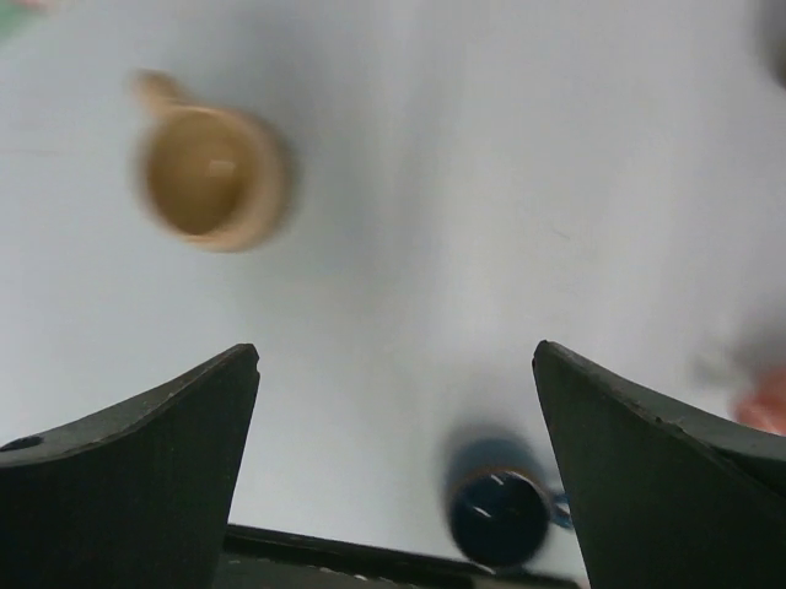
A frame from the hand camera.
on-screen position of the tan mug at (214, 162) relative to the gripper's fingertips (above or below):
above
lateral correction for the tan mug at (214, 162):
left: 5.6 inches
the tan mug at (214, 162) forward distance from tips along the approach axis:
9.2 inches
